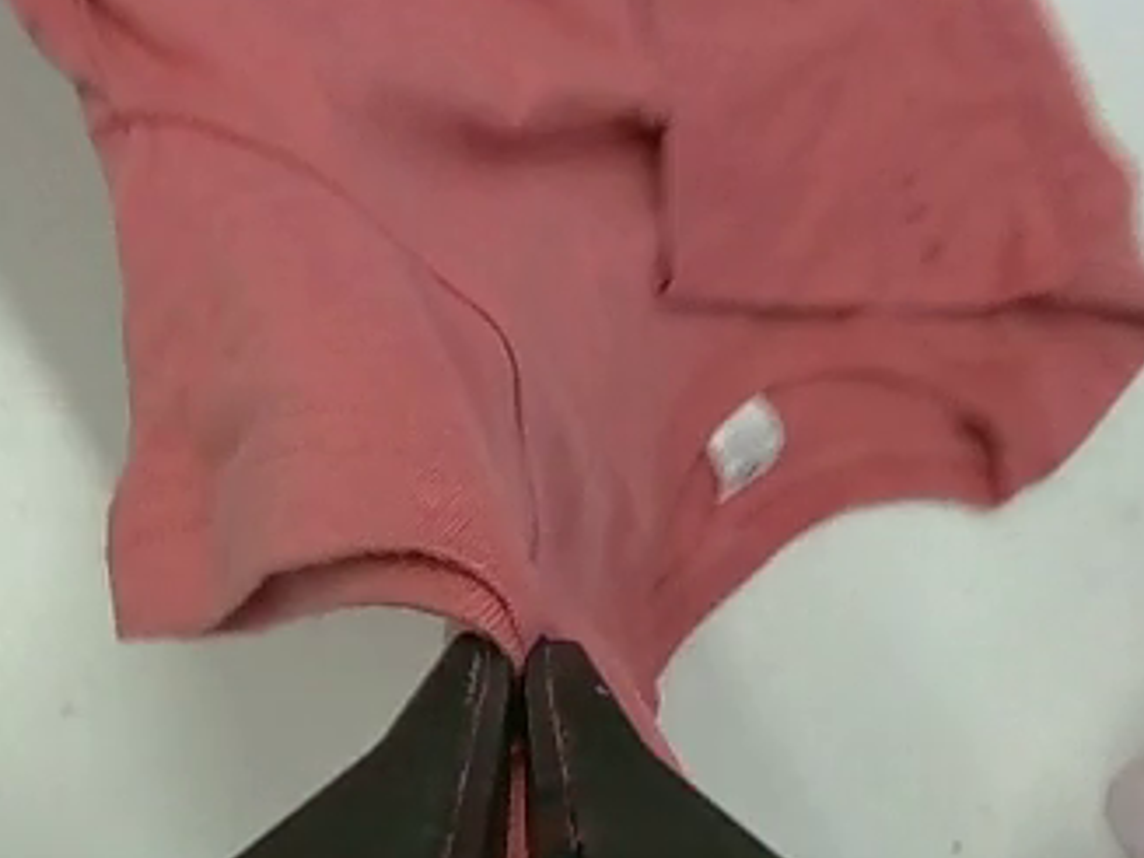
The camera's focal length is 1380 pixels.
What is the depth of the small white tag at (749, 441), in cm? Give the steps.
Real span ≈ 2.9 cm
Edges: (715, 476), (777, 414)
Span in the image = √((777 − 715)² + (476 − 414)²) = 88 px
Depth = focal length × real span ÷ span in the image = 1380 × 2.9 ÷ 88 = 45.5 cm
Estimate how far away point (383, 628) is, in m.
0.451
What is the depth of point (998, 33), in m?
0.473
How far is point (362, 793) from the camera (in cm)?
9.7
